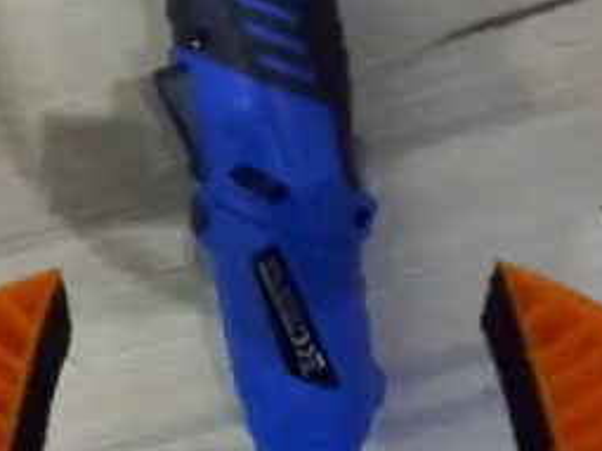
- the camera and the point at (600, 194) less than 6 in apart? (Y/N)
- N
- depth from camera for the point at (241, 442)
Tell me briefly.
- It's roughly 12.7 in from the lens.
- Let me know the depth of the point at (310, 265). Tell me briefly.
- That's 10.0 in.
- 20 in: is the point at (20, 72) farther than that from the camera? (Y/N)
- N
